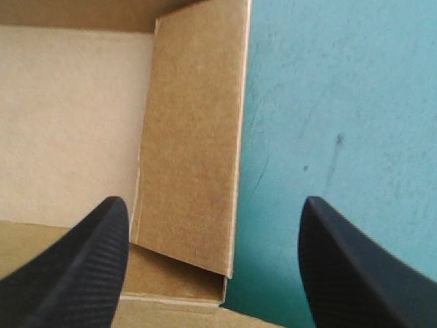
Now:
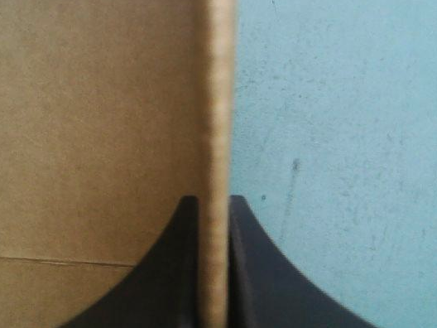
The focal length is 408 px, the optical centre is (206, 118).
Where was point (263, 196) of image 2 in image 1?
[305, 167]
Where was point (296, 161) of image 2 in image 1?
[340, 135]
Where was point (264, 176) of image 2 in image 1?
[308, 148]
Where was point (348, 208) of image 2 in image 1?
[390, 183]
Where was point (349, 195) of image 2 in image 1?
[392, 171]
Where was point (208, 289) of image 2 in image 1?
moved
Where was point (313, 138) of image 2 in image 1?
[358, 115]
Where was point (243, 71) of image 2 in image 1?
[293, 48]
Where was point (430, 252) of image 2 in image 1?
out of view
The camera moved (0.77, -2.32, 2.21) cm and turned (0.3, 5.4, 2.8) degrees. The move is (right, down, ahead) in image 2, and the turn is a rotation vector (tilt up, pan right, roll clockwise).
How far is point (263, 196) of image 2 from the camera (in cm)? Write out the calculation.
Match in image 1: (305, 167)
Lens distortion: small
With the camera's turn undone = (305, 167) rotated by (-0.3, -5.4, -2.8) degrees = (267, 164)
Shift in y = 164 - 196 = -32 px
Pixels from centre = 164 - 118 = 46 px
Depth = (focal length * move down - pixels from centre * move ahead) / shift = (408 * (-2.32) - 46 * 2.21) / (-32) = (-946.56 - 101.66) / (-32) = -1048.22 / (-32) = 32.8 cm
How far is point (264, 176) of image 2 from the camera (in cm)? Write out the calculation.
Match in image 1: (308, 148)
Lens distortion: small
With the camera's turn undone = (308, 148) rotated by (-0.3, -5.4, -2.8) degrees = (269, 146)
Shift in y = 146 - 176 = -30 px
Pixels from centre = 146 - 118 = 28 px
Depth = (focal length * move down - pixels from centre * move ahead) / shift = (408 * (-2.32) - 28 * 2.21) / (-30) = (-946.56 - 61.88) / (-30) = -1008.44 / (-30) = 33.6 cm
